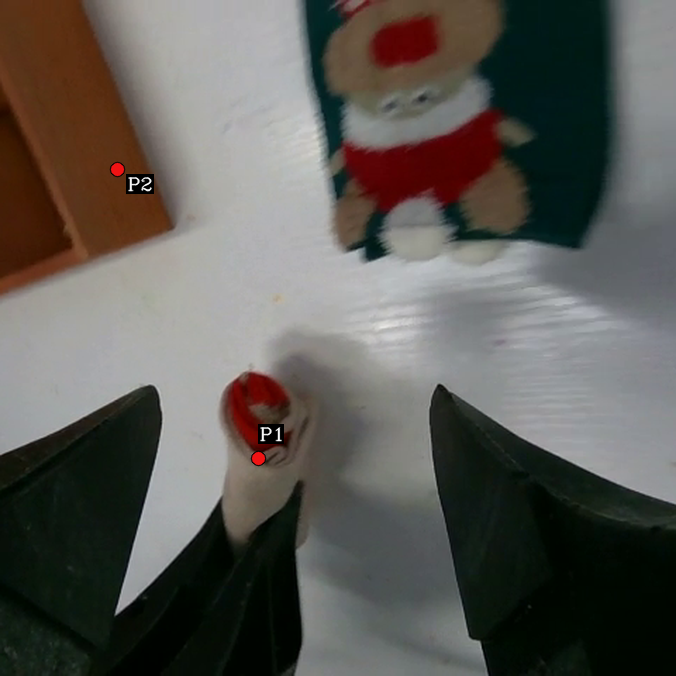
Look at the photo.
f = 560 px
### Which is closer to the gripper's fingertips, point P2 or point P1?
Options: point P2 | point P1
point P1

